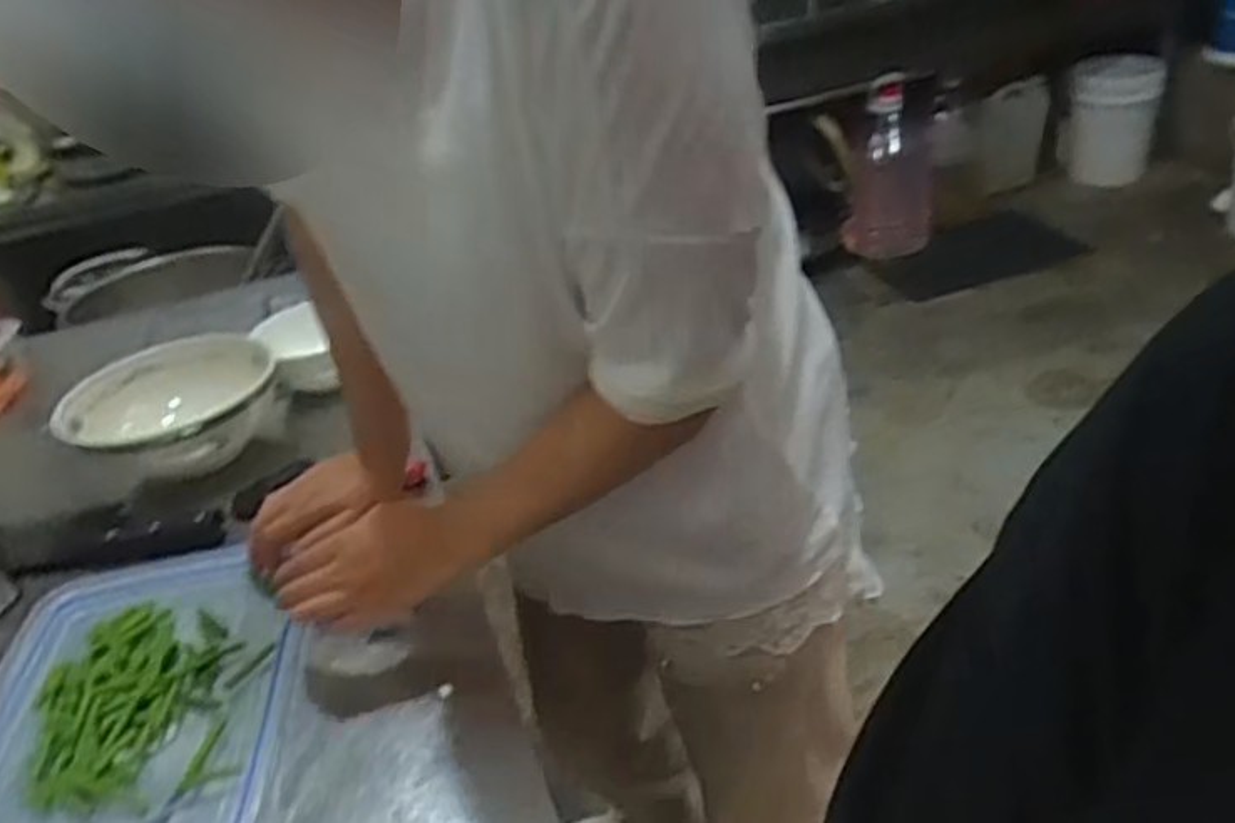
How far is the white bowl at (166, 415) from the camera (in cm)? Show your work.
Opposite edges: (52, 435), (278, 380)
Real span ≈ 24.0 cm
Span in pixels = √((278 − 52)² + (435 − 380)²) = 233 px
Focal length ≈ 960 px
Depth = focal length × real span / span in pixels = 960 × 24.0 / 233 = 98.9 cm
